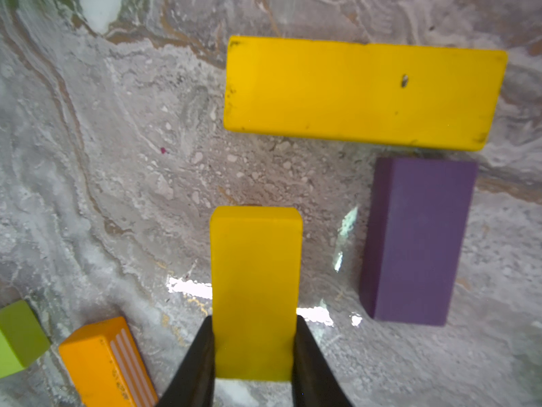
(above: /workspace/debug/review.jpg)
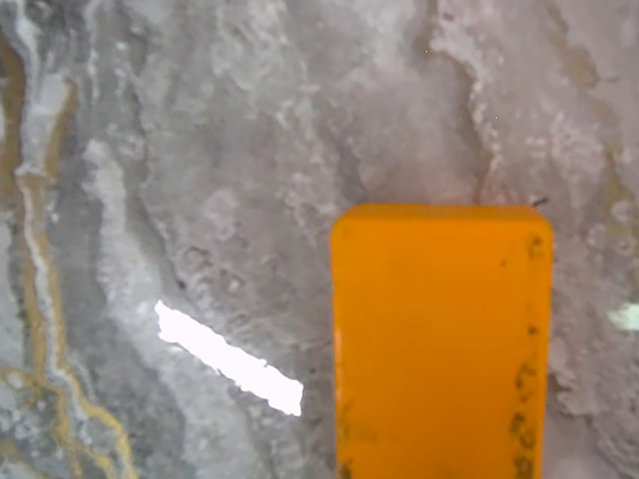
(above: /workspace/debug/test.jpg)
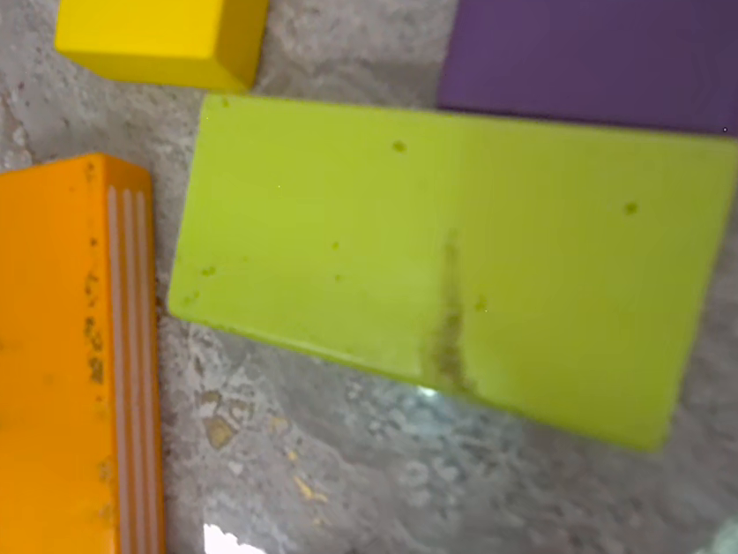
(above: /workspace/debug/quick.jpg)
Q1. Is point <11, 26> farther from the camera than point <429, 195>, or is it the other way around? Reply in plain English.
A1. Point <11, 26> is deeper.

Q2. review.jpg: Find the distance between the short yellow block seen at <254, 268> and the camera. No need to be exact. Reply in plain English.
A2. The depth is 8 centimetres.

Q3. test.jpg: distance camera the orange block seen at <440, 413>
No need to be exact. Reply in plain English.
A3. I'd estimate 7 centimetres.

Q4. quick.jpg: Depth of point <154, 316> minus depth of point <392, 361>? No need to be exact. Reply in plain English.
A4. Estimated 2 centimetres.

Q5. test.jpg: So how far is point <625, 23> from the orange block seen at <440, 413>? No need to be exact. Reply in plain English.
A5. Roughly 6 centimetres in a straight line.

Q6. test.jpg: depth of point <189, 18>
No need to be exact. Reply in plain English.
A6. Its depth is about 9 centimetres.

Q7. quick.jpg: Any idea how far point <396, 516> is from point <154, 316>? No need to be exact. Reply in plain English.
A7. I'd say 5 centimetres.

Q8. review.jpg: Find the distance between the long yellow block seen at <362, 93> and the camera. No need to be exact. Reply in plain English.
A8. 8 centimetres or so.

